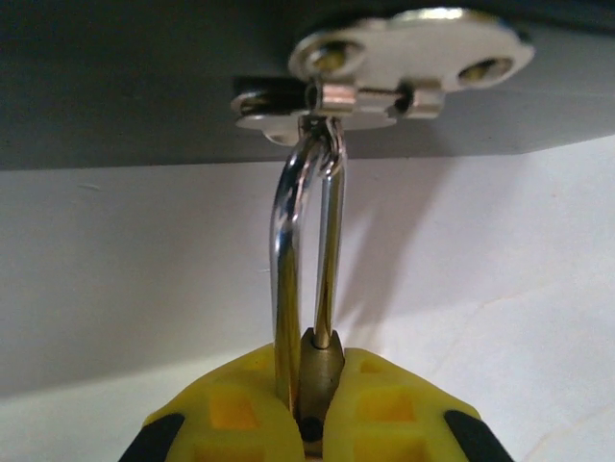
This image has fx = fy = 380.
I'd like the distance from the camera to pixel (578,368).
16 centimeters

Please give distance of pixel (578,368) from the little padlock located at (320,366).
14 centimeters

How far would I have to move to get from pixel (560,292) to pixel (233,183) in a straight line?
14 centimeters

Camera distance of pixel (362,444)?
6 centimeters

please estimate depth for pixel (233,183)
10 centimeters

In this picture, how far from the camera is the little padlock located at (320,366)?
8 centimeters

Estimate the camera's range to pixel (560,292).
15 centimeters

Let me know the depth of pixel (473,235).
14 centimeters

